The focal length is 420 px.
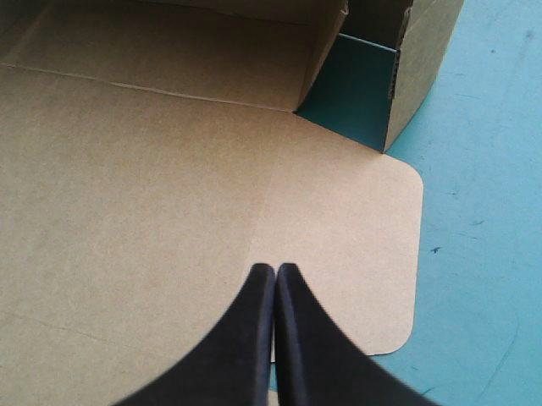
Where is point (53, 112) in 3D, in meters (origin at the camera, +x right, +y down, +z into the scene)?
(-0.163, -0.054, 0.318)

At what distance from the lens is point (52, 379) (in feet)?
0.732

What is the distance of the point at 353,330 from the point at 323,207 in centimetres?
7.6

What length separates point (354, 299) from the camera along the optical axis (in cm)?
23.7

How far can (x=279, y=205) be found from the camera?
269mm

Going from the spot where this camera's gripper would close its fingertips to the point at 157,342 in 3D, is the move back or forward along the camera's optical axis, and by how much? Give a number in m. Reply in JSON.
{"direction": "forward", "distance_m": 0.108}

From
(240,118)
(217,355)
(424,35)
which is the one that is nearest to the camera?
(217,355)

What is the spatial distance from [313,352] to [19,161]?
29.0cm

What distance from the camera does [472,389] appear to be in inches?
8.34

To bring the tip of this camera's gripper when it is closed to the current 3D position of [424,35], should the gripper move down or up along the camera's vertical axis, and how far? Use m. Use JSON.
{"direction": "up", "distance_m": 0.115}

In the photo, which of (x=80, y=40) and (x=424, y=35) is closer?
(x=424, y=35)

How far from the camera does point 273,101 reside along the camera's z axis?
314 millimetres

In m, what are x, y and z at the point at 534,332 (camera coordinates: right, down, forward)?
(0.141, 0.080, 0.224)

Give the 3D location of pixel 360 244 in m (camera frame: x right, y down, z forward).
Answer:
(0.055, 0.037, 0.253)

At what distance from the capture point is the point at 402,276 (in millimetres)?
242

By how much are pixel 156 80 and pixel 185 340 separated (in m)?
0.199

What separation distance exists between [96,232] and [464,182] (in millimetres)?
237

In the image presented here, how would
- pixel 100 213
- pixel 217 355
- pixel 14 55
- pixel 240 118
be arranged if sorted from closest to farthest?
pixel 217 355 < pixel 100 213 < pixel 240 118 < pixel 14 55

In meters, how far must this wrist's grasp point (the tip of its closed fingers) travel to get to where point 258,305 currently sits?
0.030

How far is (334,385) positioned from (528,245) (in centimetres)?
23.2

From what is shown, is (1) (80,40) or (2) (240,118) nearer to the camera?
(2) (240,118)

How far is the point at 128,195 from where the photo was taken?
0.278 meters

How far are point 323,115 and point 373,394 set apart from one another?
0.257 metres

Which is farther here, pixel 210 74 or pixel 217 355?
pixel 210 74

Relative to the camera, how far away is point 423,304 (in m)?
0.234

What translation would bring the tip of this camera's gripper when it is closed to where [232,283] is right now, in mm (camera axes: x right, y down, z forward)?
(-23, 27, 122)

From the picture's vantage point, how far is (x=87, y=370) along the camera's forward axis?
0.736 ft
